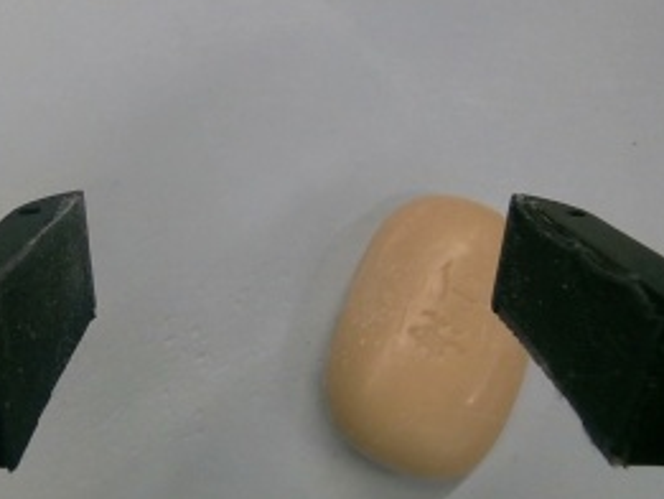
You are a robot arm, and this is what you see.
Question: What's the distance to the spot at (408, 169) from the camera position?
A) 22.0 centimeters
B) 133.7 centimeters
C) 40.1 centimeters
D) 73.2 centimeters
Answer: A) 22.0 centimeters

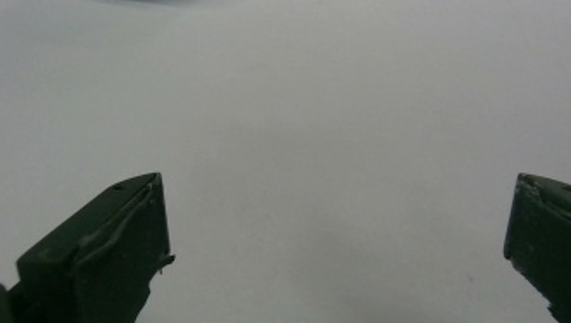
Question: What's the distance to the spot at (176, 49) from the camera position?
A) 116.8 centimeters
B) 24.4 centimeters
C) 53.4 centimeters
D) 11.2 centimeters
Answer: B) 24.4 centimeters

